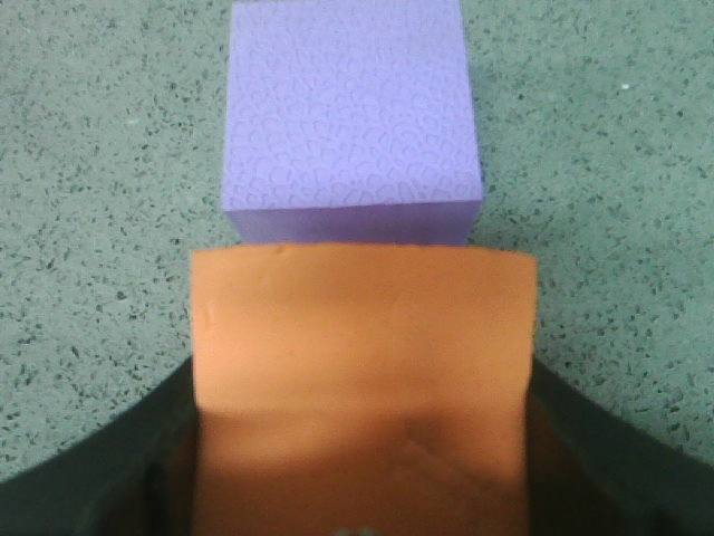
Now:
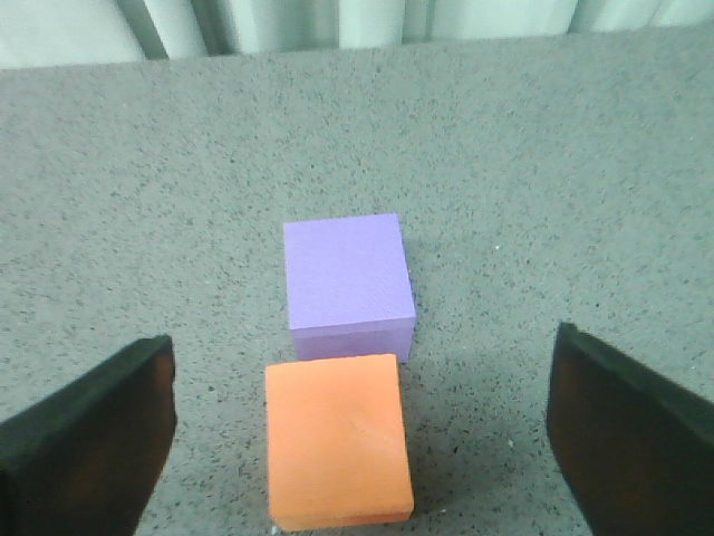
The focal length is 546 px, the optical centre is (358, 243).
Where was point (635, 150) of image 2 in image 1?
out of view
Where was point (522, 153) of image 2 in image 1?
out of view
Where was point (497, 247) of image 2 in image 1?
[625, 86]
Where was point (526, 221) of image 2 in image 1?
[680, 43]
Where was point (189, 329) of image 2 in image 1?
[99, 200]
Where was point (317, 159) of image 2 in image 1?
out of view
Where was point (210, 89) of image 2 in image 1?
out of view
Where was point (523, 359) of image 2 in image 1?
[660, 281]
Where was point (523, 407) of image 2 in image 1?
[655, 365]
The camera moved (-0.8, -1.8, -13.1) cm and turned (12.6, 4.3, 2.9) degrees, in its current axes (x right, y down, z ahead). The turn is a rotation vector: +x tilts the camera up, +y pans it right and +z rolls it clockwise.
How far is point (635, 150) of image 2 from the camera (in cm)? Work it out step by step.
Same point in image 1: out of view, so can't triangulate
Depth ≈ 39.0 cm
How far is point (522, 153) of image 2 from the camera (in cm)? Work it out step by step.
Same point in image 1: out of view, so can't triangulate
Depth ≈ 38.9 cm
